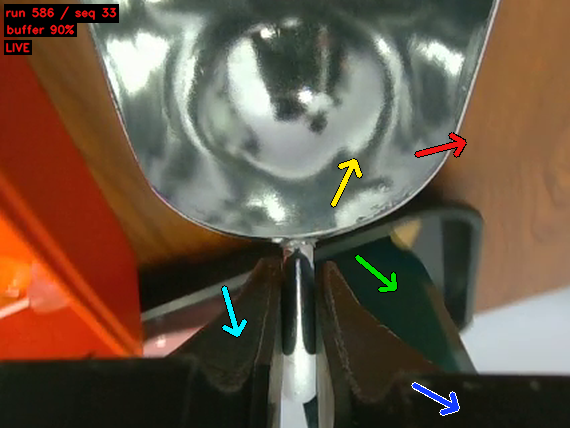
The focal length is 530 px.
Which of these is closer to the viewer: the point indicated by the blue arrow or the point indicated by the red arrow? Of the point indicated by the red arrow and the point indicated by the blue arrow, the one nearer the lens is the point indicated by the blue arrow.
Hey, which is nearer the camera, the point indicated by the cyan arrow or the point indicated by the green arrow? The nearer to the camera, of the point indicated by the cyan arrow and the point indicated by the green arrow, is the point indicated by the cyan arrow.
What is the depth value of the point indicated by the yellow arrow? The camera sees the point indicated by the yellow arrow at a depth of 11.1 cm.
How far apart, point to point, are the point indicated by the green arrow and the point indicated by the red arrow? From the point indicated by the green arrow to the point indicated by the red arrow it is 7.8 cm.
